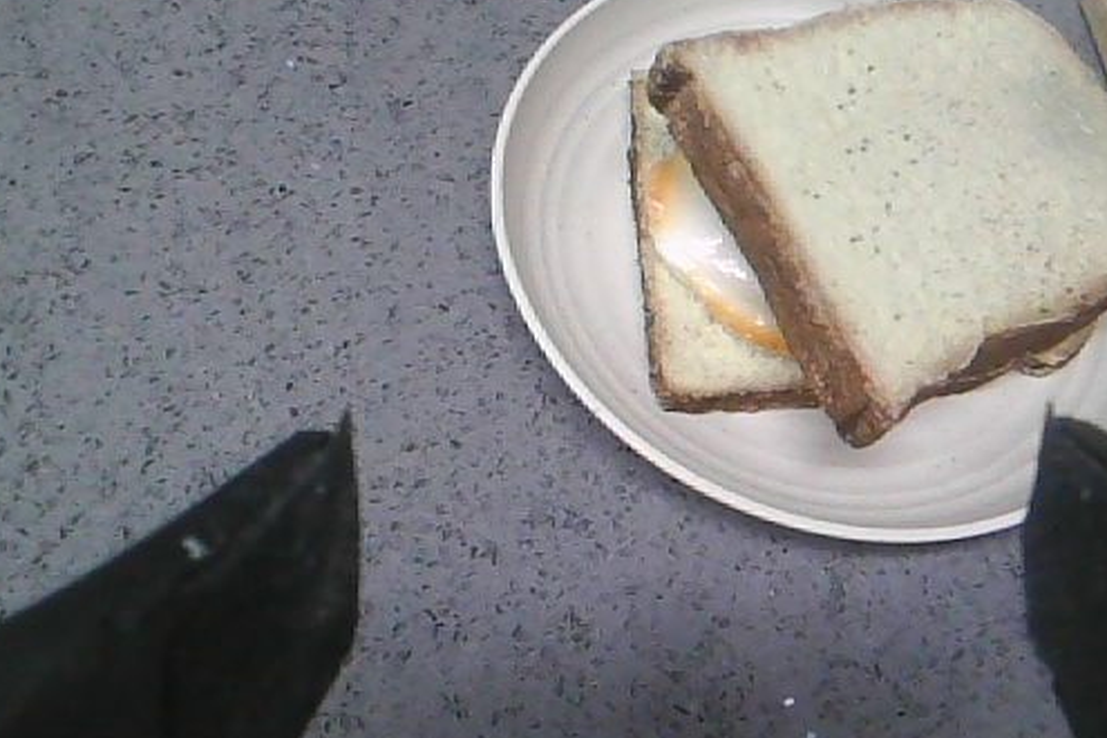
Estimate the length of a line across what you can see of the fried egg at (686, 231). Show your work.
True size ≈ 5.8 cm
Edges: (648, 168), (755, 344)
Apparent size = sqrt((755 - 648)^2 + (344 - 168)^2) = 206 px
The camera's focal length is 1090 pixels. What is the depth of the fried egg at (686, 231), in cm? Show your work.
Depth = focal length * true size / apparent size = 1090 * 5.8 / 206 = 30.7 cm
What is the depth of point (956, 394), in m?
0.308
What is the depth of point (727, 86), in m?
0.278
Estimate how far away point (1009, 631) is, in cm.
27.6
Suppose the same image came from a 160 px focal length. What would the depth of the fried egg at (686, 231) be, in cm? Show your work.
Depth = focal length * true size / apparent size = 160 * 5.8 / 206 = 4.5 cm
